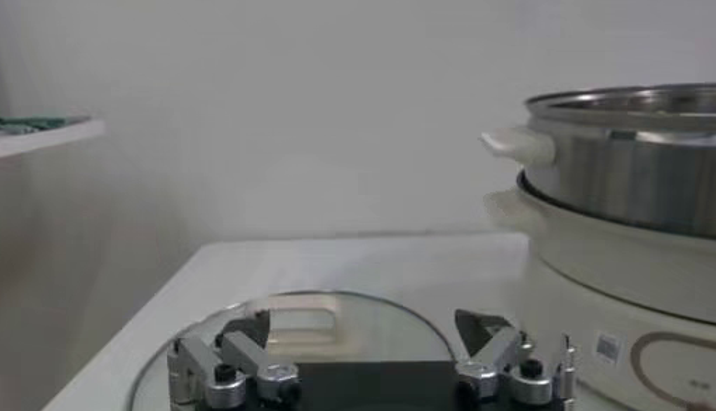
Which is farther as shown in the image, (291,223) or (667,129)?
(291,223)

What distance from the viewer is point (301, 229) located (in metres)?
0.744

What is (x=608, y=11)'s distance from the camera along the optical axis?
2.086ft

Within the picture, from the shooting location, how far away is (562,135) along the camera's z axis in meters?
0.343

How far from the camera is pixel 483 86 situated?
670 mm

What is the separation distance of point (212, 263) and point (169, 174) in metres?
0.172

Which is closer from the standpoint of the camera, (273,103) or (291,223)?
(273,103)

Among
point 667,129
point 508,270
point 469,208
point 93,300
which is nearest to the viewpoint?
point 667,129

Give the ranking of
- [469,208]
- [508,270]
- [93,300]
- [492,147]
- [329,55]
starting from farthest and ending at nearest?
[93,300], [469,208], [329,55], [508,270], [492,147]

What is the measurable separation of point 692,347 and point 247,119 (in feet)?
1.950

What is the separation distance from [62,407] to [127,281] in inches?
17.10

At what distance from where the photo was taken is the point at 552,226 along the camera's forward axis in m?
0.365

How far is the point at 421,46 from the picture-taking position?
25.89 inches

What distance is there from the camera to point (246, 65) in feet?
2.215

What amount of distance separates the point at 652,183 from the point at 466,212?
43.5cm

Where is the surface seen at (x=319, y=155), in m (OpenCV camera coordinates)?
(-0.060, -0.077, 0.708)

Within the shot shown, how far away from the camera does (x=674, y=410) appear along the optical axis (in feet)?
1.030

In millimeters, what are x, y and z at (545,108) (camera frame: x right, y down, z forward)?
(143, -74, 358)

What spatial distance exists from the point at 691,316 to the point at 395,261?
1.224ft

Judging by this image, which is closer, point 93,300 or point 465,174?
point 465,174

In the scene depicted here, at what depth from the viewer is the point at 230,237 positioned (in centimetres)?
75.3

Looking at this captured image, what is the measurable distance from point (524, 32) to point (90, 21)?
629 millimetres

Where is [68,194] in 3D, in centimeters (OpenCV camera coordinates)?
(-48.2, -1.9, 74.3)
